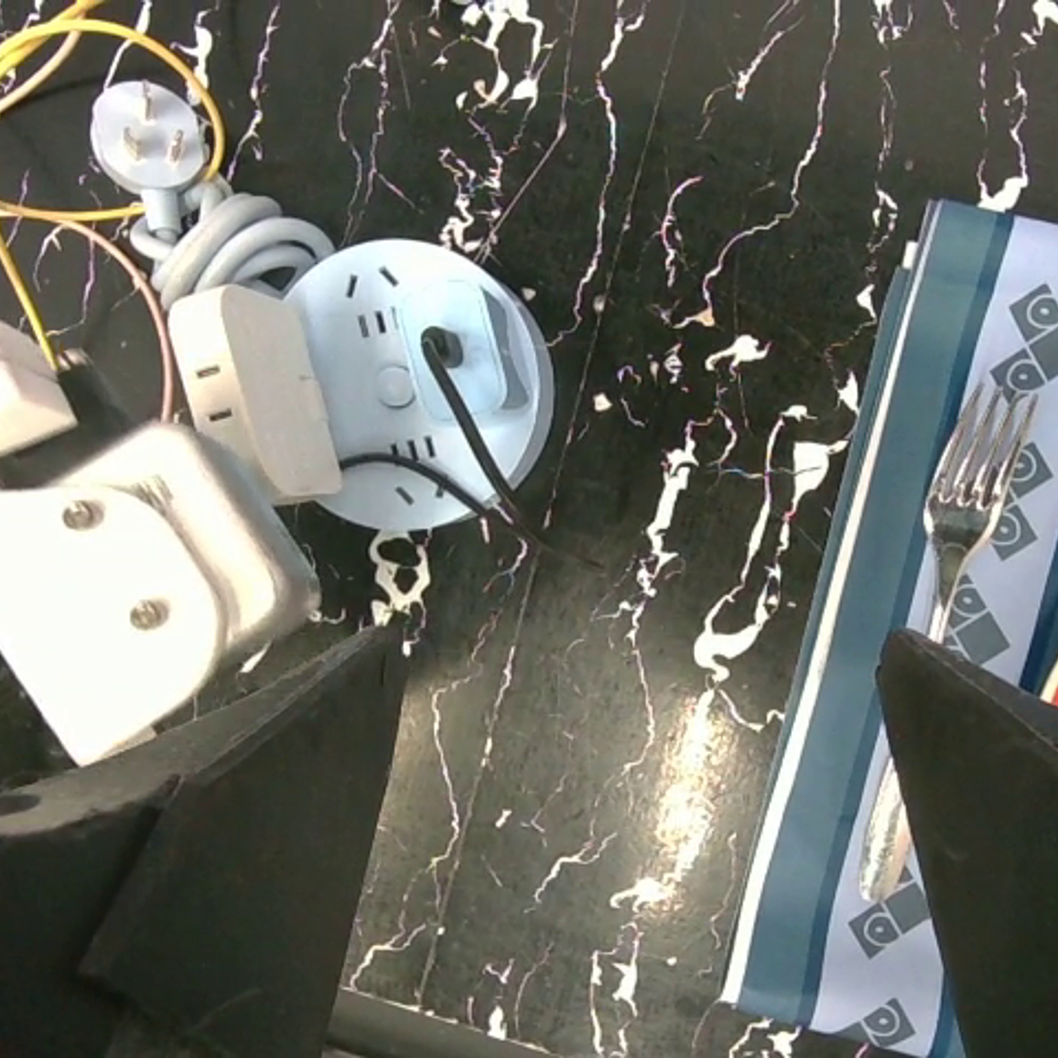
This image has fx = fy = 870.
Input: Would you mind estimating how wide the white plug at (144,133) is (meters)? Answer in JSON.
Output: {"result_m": 0.037}
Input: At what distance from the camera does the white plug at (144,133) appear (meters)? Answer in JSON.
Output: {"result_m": 0.303}
